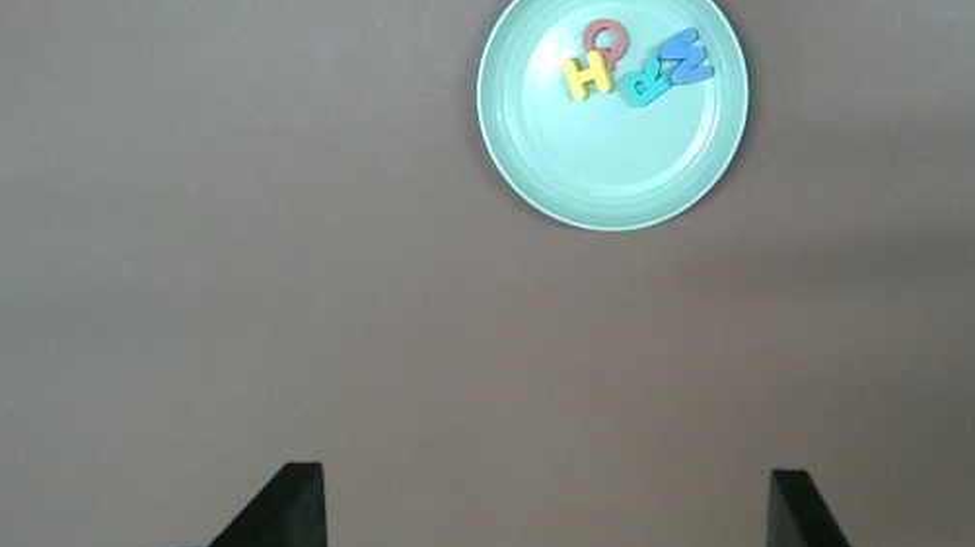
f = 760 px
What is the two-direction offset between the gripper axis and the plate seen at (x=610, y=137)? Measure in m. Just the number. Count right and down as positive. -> 0.021, -0.091
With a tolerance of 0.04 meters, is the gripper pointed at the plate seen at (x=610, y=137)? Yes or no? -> no
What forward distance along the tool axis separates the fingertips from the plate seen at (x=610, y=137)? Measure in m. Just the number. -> 0.426
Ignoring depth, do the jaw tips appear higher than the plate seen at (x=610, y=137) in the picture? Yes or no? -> no
